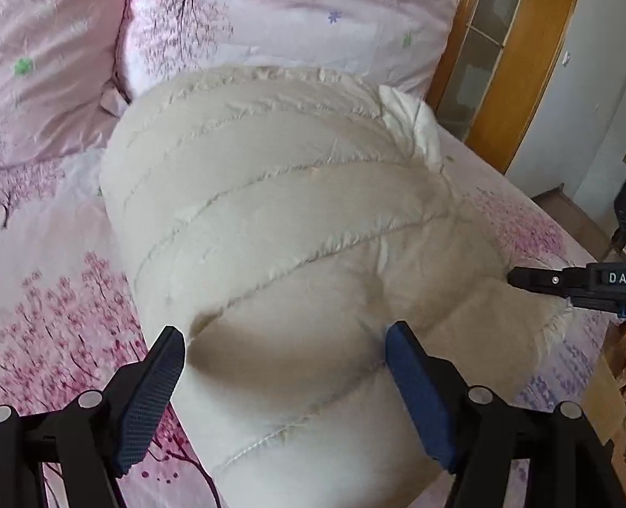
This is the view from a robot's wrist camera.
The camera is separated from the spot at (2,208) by 224 mm.
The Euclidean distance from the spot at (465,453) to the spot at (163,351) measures 86 mm.
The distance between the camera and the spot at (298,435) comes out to 100 mm.
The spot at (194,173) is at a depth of 143 mm.
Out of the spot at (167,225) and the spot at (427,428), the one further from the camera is the spot at (167,225).
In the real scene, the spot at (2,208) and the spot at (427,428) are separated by 372 mm, point to point.
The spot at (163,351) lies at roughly 93 mm from the camera.
